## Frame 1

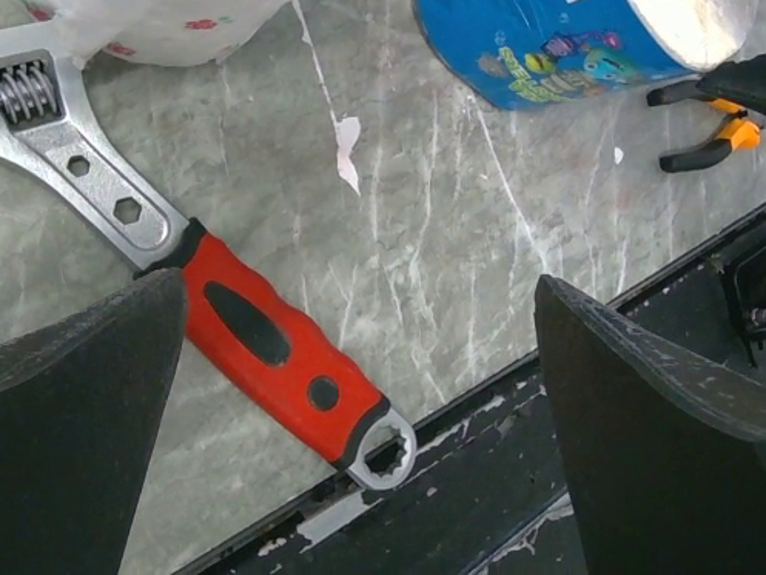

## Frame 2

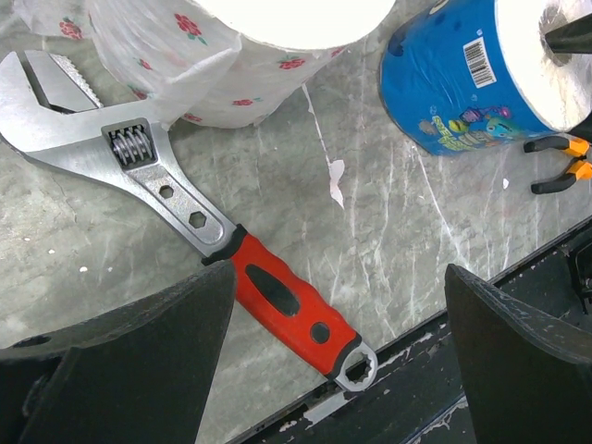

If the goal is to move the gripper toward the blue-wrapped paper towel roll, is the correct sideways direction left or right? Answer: Right
